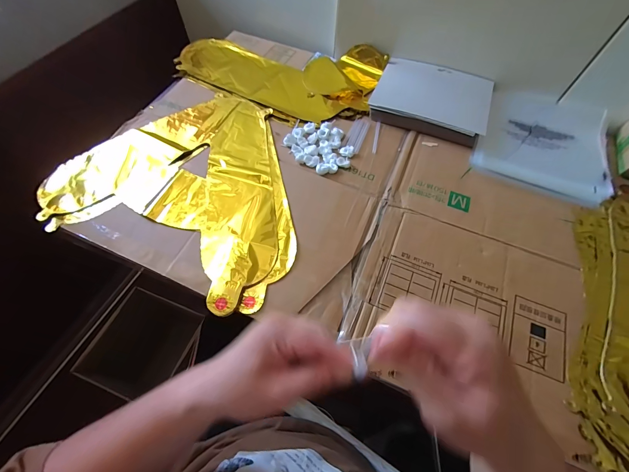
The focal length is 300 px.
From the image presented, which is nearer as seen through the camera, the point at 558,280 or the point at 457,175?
the point at 558,280

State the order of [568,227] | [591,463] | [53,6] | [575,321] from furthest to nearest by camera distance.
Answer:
[53,6] > [568,227] > [575,321] > [591,463]

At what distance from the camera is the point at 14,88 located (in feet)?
2.228

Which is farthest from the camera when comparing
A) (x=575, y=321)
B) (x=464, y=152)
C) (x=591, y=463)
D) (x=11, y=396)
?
(x=11, y=396)

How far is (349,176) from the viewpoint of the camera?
0.501 m

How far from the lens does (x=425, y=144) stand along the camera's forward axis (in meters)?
0.545

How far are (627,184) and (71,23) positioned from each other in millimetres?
1365

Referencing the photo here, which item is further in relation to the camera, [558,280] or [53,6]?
[53,6]

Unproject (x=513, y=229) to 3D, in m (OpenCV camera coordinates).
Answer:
(0.304, -0.010, 0.457)

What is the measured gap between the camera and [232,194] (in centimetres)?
47.2

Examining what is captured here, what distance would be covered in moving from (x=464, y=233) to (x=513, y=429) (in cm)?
33.3

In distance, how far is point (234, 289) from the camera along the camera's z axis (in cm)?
39.1

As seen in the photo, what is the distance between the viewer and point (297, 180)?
0.493 m

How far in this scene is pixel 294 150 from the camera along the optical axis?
51.8cm

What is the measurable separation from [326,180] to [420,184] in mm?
156

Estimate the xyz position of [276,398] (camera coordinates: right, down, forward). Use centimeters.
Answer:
(-2.7, 11.5, 21.1)

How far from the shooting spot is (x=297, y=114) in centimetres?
57.2

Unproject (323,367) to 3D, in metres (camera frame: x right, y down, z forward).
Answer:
(0.007, 0.098, 0.222)

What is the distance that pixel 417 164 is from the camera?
0.520 meters

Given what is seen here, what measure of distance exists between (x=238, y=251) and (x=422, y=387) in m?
0.312

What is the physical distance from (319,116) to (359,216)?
0.767ft

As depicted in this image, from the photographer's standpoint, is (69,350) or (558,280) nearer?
(558,280)

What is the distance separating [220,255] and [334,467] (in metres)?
0.304
